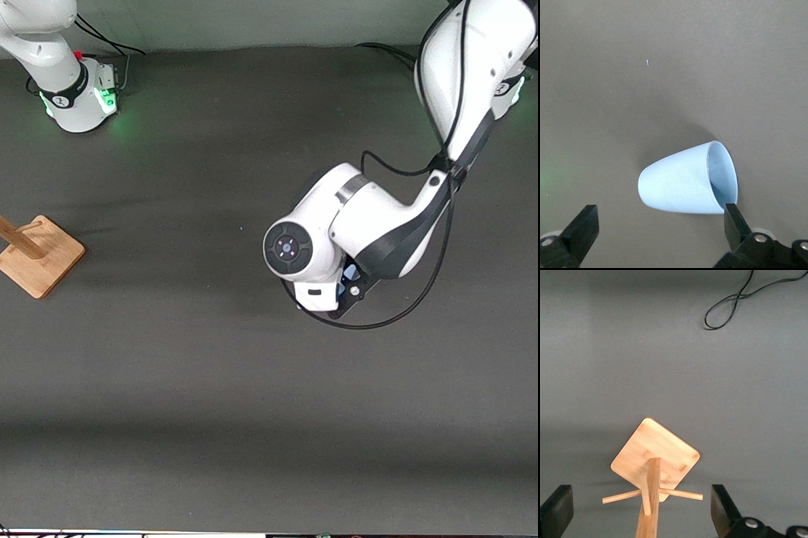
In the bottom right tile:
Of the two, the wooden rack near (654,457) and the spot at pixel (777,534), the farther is the wooden rack near (654,457).
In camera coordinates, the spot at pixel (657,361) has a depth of 53.5 cm.
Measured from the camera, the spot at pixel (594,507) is 59.0 cm away.
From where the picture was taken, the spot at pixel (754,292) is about 52.1 cm away.
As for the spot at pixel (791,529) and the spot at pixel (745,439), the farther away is the spot at pixel (745,439).
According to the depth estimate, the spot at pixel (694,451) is 56.4 cm from the camera.
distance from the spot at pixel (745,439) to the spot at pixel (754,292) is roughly 32.6 cm
